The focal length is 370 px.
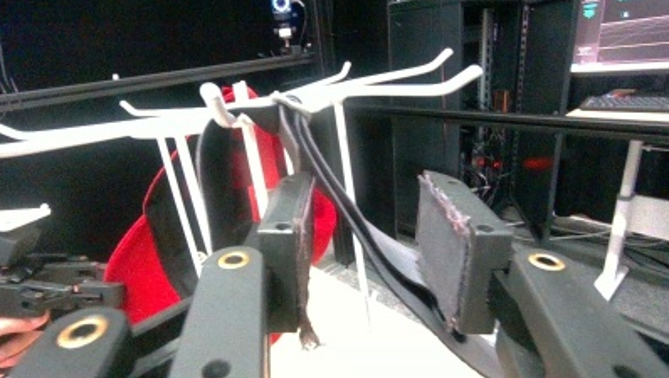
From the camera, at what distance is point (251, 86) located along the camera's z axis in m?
1.360

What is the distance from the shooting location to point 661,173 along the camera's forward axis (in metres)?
1.433

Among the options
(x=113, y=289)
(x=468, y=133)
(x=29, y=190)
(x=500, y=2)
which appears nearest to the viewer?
(x=113, y=289)

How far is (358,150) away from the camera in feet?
5.667

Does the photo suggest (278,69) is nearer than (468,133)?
Yes

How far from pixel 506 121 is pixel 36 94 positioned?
1.225 metres

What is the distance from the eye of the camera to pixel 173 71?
1.176 m

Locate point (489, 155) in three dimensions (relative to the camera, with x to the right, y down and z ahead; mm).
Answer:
(818, -178, 1926)

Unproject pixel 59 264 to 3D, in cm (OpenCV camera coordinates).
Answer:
(-29.3, 8.1, 38.3)

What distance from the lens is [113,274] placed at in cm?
36.1

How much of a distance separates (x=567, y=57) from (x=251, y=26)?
3.699ft

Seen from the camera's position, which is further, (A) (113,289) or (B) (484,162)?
(B) (484,162)

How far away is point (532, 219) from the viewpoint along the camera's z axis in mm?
1680

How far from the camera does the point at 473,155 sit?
1905 millimetres

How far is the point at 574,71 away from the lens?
4.210 feet

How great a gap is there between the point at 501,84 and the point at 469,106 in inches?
7.84

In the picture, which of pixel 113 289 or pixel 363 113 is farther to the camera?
pixel 363 113

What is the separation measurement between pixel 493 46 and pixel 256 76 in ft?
4.032

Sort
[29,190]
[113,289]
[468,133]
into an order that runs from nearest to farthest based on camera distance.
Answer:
[113,289] < [29,190] < [468,133]

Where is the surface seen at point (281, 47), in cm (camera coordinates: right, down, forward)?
(-20.8, -55.4, 142.2)

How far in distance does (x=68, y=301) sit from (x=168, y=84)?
91.9cm

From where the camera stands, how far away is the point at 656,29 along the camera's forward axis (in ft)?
3.674

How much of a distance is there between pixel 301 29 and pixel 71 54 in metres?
0.797
